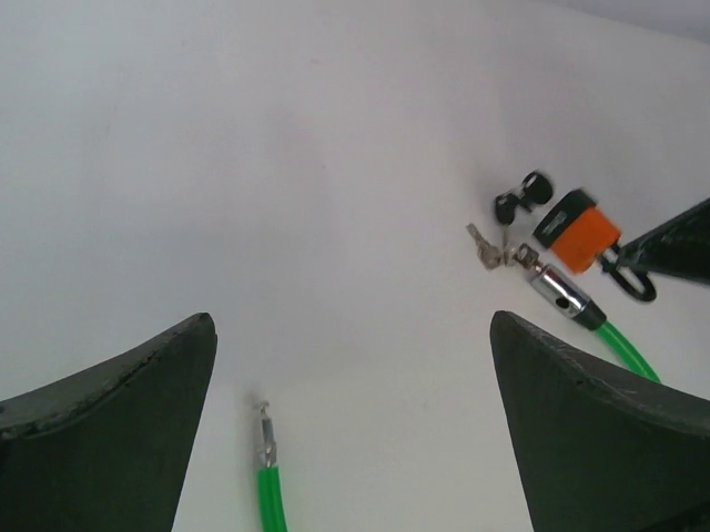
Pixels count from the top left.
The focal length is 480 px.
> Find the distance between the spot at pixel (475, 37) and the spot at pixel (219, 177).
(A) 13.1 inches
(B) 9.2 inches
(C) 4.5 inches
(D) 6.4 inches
(A) 13.1 inches
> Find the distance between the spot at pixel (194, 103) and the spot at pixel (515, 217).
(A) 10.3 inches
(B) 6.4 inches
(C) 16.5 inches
(A) 10.3 inches
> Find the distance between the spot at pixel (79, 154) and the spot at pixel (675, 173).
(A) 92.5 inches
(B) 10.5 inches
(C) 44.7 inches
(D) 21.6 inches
(D) 21.6 inches
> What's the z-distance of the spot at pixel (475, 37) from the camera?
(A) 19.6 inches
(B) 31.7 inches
(A) 19.6 inches
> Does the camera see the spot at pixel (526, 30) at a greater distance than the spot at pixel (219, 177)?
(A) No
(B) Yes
(B) Yes
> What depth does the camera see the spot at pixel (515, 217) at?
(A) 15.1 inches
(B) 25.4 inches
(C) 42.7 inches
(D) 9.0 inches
(A) 15.1 inches
